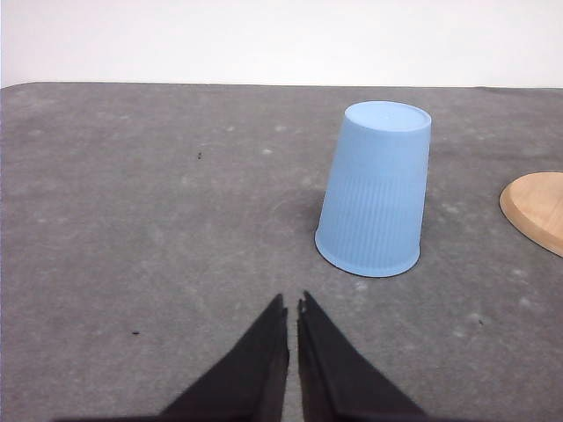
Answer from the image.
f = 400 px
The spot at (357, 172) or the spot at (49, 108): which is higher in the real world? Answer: The spot at (357, 172) is higher.
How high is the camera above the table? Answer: It's 20.4 centimeters up.
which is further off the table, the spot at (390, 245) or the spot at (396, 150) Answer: It's the spot at (396, 150).
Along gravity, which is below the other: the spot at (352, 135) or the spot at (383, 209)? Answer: The spot at (383, 209) is lower.
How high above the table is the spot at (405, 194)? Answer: Its height is 6.6 centimeters.
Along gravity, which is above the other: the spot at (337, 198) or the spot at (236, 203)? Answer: The spot at (337, 198) is higher.
